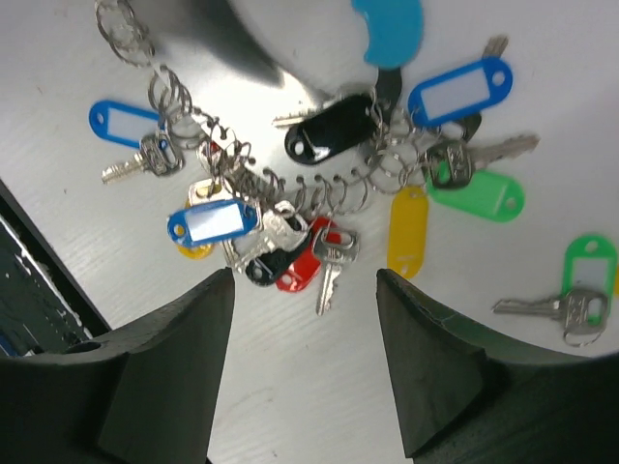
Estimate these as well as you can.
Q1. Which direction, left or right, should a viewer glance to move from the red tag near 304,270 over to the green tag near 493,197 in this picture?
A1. Right

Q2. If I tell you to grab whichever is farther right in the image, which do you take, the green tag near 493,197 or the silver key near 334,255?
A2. The green tag

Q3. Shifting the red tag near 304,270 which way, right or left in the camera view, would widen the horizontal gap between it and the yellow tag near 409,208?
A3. Left

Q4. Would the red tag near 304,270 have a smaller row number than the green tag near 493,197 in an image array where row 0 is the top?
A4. No

